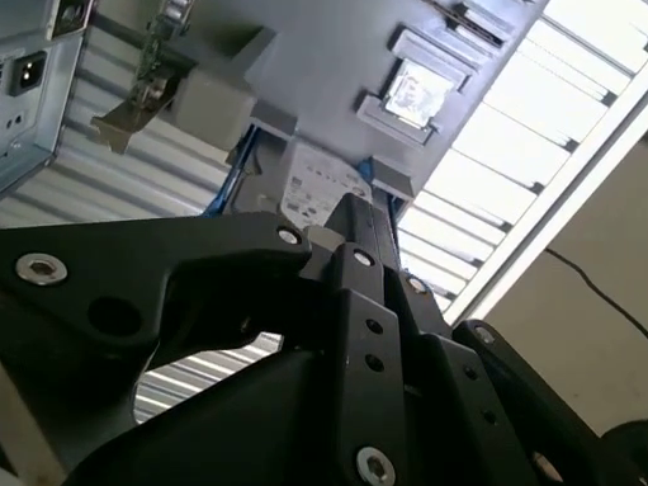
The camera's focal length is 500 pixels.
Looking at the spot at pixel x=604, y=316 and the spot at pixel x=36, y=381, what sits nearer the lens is the spot at pixel x=36, y=381.
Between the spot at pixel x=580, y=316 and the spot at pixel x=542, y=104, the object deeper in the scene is the spot at pixel x=580, y=316.
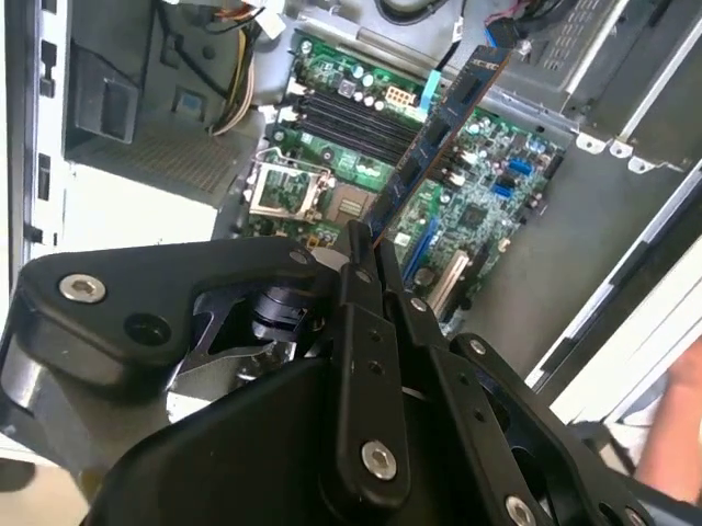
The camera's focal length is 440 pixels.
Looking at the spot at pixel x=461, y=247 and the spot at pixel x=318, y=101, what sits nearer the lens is the spot at pixel x=318, y=101.
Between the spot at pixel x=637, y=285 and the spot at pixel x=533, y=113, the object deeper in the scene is the spot at pixel x=533, y=113.
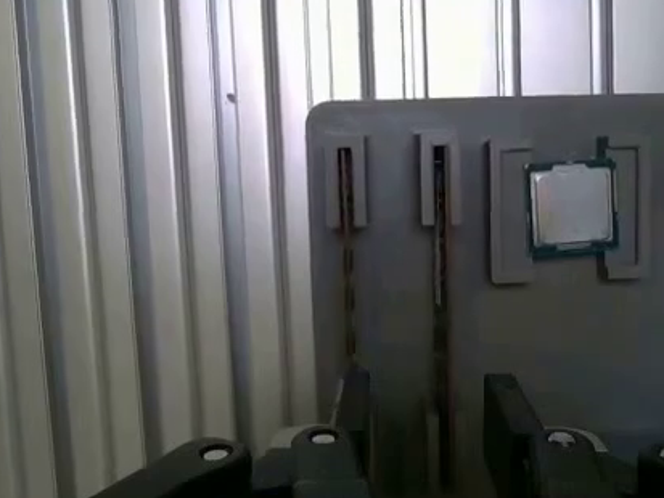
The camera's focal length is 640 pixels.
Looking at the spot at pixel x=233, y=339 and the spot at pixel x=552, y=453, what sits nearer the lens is the spot at pixel x=552, y=453.
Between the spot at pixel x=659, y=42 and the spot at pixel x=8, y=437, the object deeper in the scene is the spot at pixel x=8, y=437.
